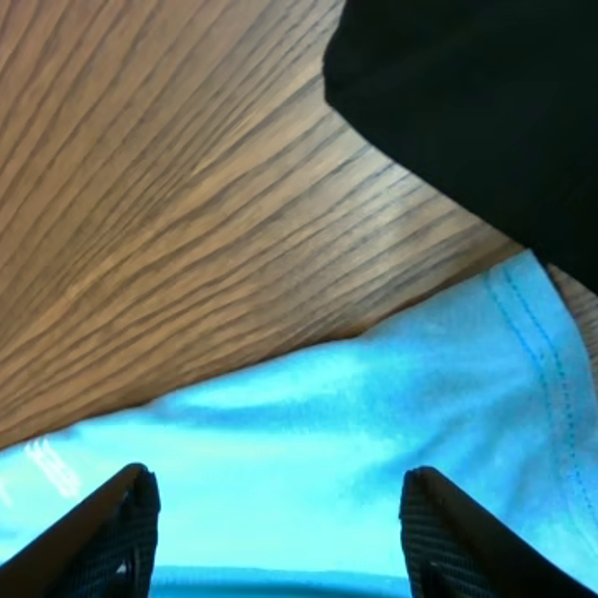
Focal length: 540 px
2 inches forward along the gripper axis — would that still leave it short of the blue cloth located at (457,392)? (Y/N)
Y

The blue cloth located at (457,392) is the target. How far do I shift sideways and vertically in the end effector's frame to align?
Go 0.062 metres to the right and 0.036 metres down.

